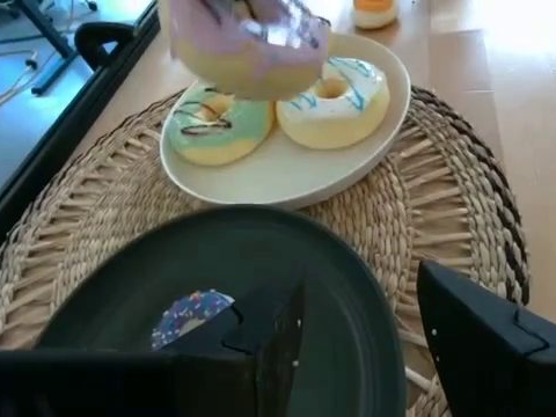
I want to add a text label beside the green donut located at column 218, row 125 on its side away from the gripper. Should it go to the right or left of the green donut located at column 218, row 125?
left
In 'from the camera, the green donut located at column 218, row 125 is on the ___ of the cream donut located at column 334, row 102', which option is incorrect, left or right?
right
